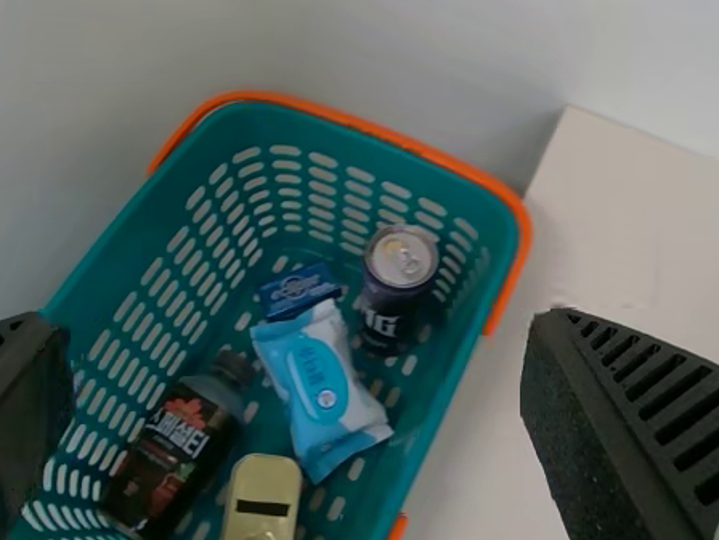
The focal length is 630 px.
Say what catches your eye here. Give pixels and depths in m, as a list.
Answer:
- can (397, 291): 0.472 m
- basket (132, 243): 0.447 m

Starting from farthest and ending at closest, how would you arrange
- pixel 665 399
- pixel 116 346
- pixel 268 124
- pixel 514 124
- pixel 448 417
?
pixel 514 124 → pixel 268 124 → pixel 116 346 → pixel 448 417 → pixel 665 399

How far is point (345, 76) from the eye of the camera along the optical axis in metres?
0.666

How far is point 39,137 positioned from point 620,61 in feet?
1.516

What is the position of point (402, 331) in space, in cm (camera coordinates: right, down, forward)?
(3.6, 5.3, 53.9)

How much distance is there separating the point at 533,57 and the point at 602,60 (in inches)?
2.26

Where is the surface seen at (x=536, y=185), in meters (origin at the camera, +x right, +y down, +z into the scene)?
(0.147, -0.070, 0.526)

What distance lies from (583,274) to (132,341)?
35.8 centimetres

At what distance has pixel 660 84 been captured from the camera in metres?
0.508

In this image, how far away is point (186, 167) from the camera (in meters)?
0.471

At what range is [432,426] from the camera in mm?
372

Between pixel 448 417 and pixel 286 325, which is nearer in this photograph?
pixel 448 417

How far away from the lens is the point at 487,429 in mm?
435

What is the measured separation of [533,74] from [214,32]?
0.301m

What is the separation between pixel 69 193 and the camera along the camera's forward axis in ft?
1.746

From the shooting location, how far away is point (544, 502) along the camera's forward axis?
414mm

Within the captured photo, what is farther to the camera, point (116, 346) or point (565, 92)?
point (565, 92)

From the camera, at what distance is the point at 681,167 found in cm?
53.7
